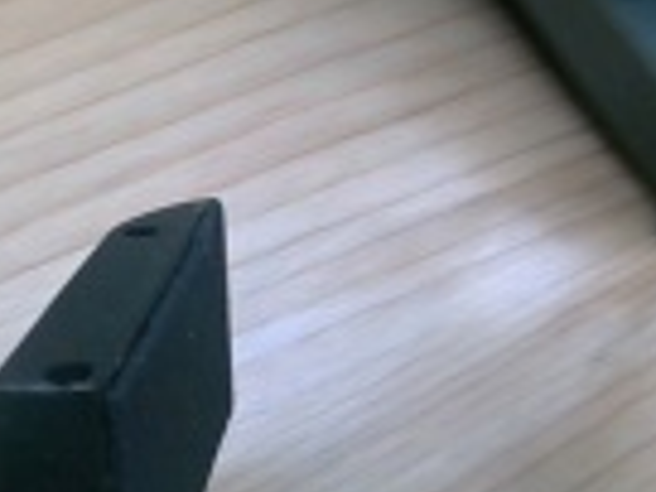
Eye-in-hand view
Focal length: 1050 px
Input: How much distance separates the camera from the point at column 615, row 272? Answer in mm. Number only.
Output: 140
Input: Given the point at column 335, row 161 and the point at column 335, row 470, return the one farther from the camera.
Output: point at column 335, row 161
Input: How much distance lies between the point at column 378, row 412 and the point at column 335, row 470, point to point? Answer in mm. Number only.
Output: 9
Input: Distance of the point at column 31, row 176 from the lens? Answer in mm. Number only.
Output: 142
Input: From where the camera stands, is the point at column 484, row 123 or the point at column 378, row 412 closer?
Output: point at column 378, row 412
